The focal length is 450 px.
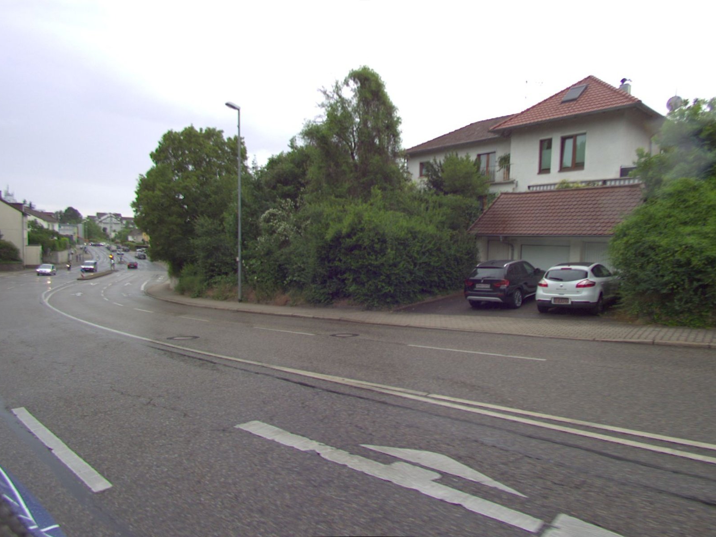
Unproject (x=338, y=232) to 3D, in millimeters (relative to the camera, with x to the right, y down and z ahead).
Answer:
(-737, -1373, 17441)

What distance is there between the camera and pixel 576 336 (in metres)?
10.2

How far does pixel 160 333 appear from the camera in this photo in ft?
39.0

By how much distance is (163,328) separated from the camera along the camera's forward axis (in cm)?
1307

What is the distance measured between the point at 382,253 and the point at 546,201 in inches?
280

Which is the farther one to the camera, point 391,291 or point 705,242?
point 391,291

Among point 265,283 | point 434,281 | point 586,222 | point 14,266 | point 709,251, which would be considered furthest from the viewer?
point 14,266

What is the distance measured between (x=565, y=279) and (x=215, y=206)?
26711mm

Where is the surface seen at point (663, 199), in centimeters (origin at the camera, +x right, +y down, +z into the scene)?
(814, -178, 1171)

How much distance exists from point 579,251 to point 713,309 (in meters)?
7.19

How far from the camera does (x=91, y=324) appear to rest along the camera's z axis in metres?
14.7

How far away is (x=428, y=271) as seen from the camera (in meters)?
17.9

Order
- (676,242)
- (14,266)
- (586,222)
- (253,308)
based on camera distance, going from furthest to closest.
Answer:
(14,266), (253,308), (586,222), (676,242)

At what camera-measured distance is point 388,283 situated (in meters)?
17.1

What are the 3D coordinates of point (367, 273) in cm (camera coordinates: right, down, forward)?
(37, 19, 1717)

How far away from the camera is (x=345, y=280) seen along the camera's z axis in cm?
2020

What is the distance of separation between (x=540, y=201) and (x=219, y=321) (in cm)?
1321

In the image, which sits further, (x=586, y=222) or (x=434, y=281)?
(x=434, y=281)

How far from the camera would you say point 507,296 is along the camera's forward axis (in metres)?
14.5

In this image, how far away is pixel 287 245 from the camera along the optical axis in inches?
907

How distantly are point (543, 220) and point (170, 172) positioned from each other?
29.0 m

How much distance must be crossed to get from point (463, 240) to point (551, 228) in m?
3.52

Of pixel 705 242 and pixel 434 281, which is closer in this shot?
pixel 705 242
